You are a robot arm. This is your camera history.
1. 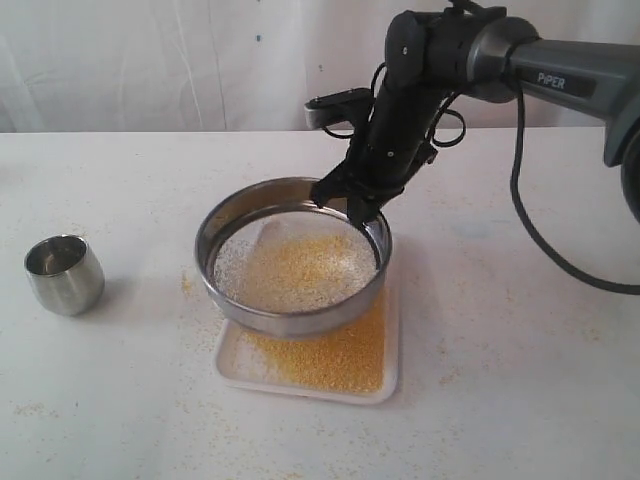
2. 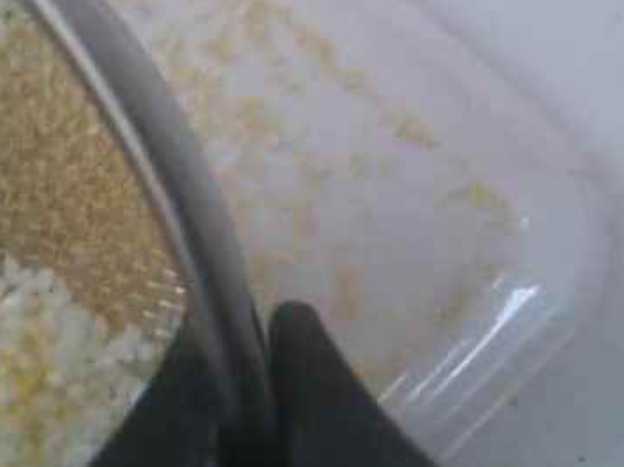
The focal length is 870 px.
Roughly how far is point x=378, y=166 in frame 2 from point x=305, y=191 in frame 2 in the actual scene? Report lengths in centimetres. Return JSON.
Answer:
{"estimate_cm": 1.6}
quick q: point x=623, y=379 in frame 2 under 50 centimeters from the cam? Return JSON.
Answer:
{"estimate": true}
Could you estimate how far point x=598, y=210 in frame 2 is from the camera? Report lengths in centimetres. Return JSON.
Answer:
{"estimate_cm": 18.7}
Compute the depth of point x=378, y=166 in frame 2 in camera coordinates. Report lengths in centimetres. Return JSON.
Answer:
{"estimate_cm": 18.5}
